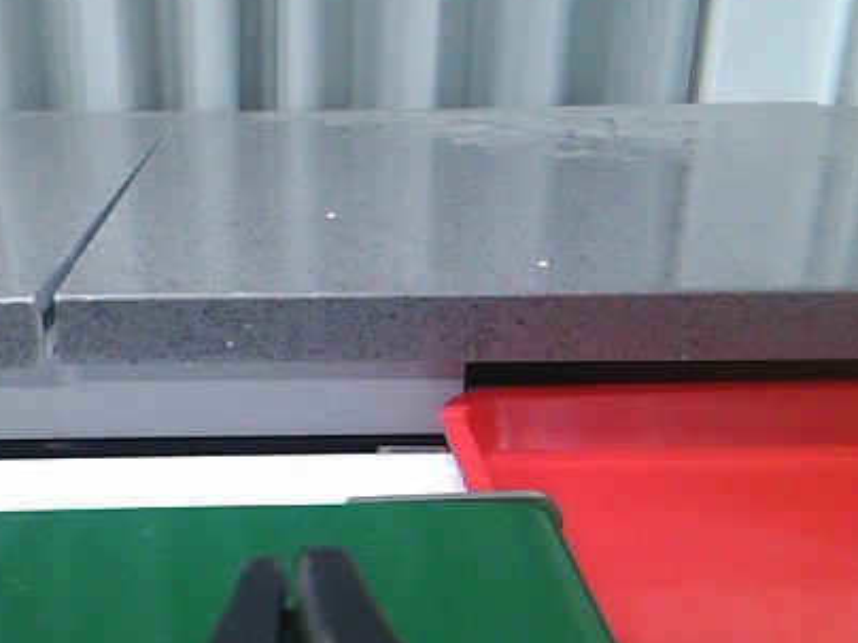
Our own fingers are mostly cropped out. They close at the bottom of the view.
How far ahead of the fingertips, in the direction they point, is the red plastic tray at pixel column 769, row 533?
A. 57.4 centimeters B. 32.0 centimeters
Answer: B.
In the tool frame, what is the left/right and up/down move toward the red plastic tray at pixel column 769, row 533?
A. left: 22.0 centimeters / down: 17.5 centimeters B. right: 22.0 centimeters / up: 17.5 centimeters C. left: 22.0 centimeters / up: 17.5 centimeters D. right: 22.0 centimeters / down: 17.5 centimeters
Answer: D.
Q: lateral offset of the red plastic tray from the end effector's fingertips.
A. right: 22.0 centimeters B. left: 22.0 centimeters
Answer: A.
